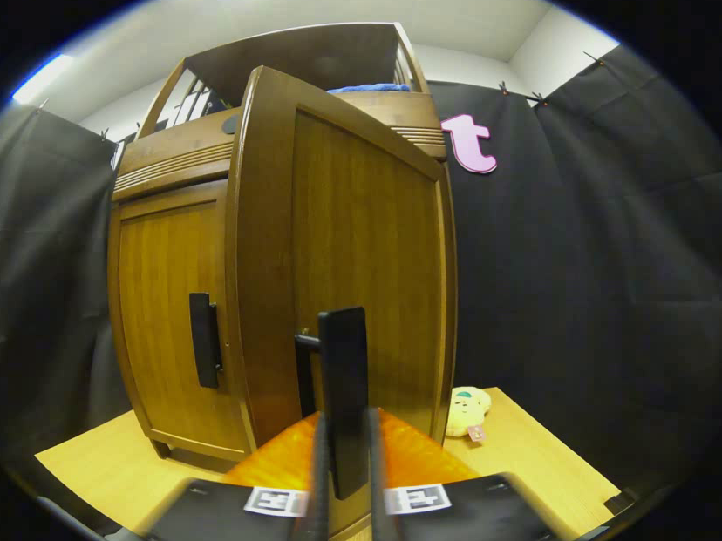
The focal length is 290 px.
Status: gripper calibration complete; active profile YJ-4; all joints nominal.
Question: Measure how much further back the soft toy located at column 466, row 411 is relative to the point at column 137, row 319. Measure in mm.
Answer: With the point at column 137, row 319 set to zero depth, the soft toy located at column 466, row 411 sits at 274 mm.

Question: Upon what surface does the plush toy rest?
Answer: The plush toy rests on the light wooden tabletop.

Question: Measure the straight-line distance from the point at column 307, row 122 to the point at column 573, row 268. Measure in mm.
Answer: The distance separating the point at column 307, row 122 and the point at column 573, row 268 is roughly 1085 mm.

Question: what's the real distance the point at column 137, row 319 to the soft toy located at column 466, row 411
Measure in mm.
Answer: The Euclidean distance from the point at column 137, row 319 to the soft toy located at column 466, row 411 measures 774 mm.

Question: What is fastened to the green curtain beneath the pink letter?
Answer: The curtain is black, not green.

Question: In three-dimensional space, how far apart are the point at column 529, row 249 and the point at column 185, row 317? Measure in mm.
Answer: The distance of the point at column 529, row 249 from the point at column 185, row 317 is about 1035 mm.

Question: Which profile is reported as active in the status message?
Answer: YJ-4

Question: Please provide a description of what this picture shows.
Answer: A wide-angle view from a gripper shows a brown wooden cabinet with dark handles standing on a light wooden surface, with a plush toy beside it and dark curtains behind.

